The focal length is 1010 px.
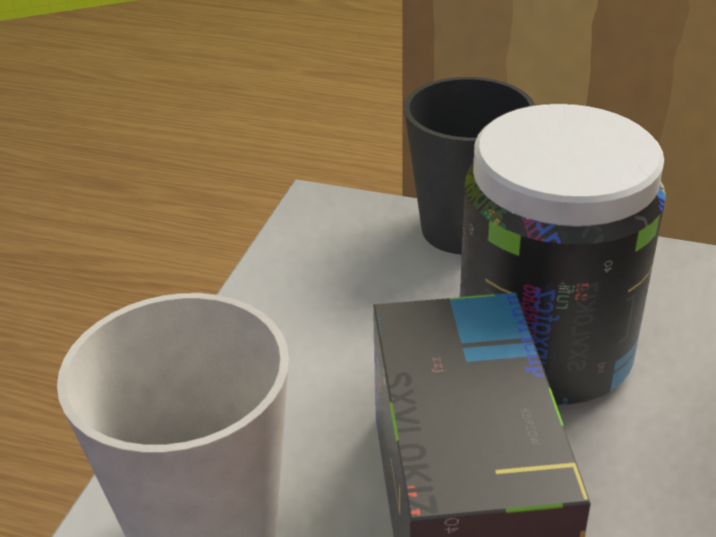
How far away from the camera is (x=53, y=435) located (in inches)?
68.36

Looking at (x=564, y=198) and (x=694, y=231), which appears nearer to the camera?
(x=564, y=198)

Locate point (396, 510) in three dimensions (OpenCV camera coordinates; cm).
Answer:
(1.5, 9.5, 39.6)

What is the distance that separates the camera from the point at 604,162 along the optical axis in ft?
1.394

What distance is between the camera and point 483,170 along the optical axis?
0.427m

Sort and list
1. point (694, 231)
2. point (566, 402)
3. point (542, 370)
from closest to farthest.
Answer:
1. point (542, 370)
2. point (566, 402)
3. point (694, 231)

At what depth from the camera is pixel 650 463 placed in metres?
0.449

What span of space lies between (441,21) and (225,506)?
0.592m

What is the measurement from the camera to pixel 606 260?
42.1cm

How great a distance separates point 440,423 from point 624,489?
11.3cm

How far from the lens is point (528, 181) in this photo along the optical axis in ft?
1.362

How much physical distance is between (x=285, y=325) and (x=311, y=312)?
17mm

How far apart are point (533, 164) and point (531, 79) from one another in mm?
460

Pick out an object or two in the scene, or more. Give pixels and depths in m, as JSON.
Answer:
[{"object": "jar", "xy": [566, 236], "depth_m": 0.414}, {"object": "box", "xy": [471, 423], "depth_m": 0.373}, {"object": "cup", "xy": [181, 397], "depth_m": 0.413}]

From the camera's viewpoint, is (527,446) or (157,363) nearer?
(527,446)

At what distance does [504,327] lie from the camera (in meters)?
0.416

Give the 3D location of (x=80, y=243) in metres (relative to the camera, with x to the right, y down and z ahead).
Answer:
(-0.600, -0.053, 2.181)

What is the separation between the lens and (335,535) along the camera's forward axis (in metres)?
0.422
